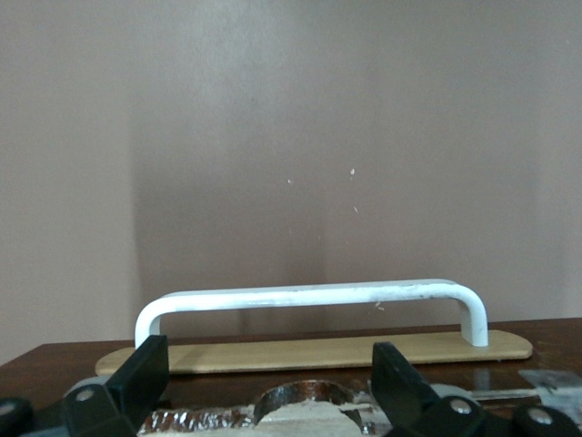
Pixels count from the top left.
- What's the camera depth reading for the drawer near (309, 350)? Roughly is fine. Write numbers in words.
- one hundred eighty-two millimetres
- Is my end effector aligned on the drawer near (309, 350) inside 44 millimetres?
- yes
